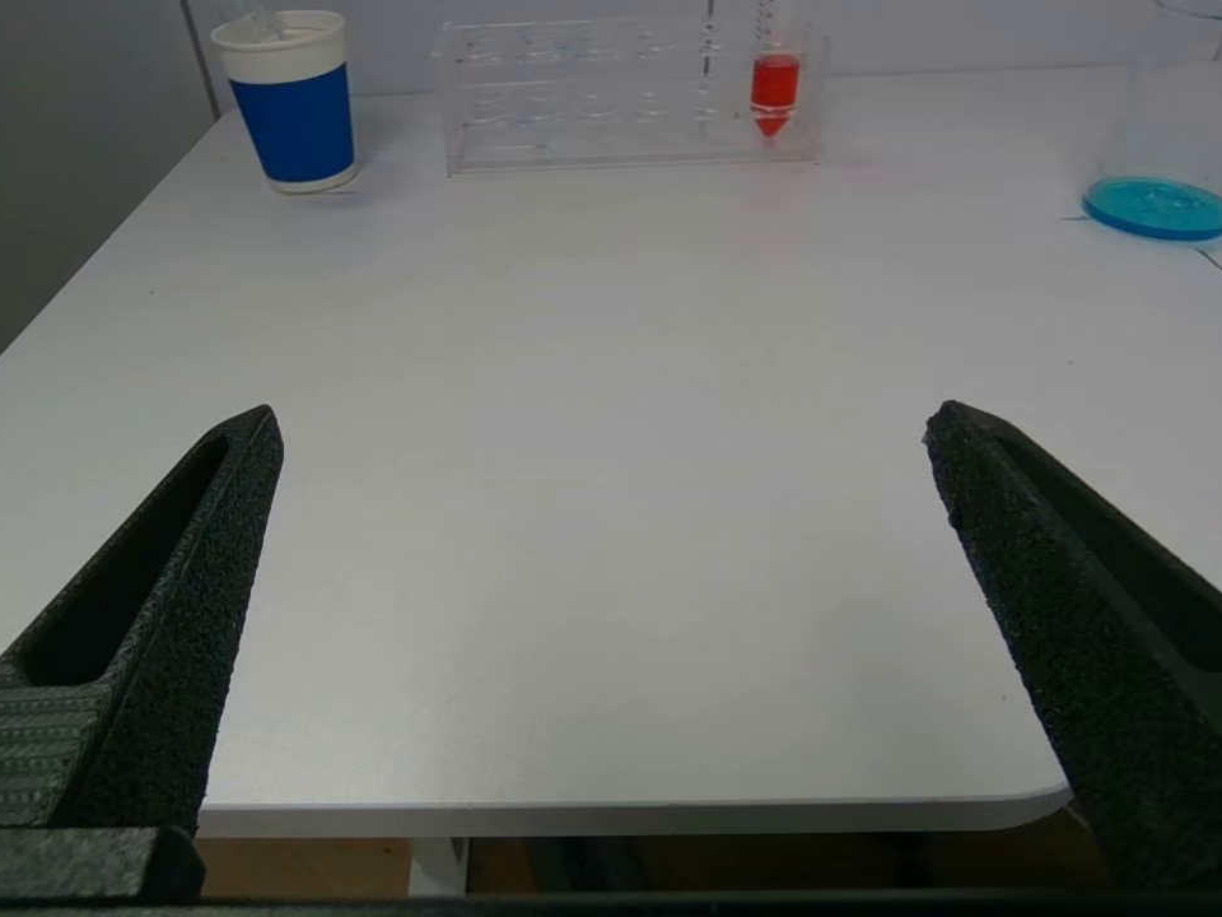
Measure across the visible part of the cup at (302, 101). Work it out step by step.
Physical size ≈ 6.6 cm
Opposite edges: (239, 107), (348, 97)
Size in pixels = sqrt((348 - 239)^2 + (107 - 97)^2) = 109 px
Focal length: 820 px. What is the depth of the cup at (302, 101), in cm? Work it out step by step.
Depth = focal length * physical size / size in pixels = 820 * 6.6 / 109 = 49.7 cm
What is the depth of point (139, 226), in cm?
50.1
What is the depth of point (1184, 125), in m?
0.401
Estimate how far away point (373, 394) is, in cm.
35.8
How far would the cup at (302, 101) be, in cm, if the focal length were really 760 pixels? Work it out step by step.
Depth = focal length * physical size / size in pixels = 760 * 6.6 / 109 = 46.0 cm
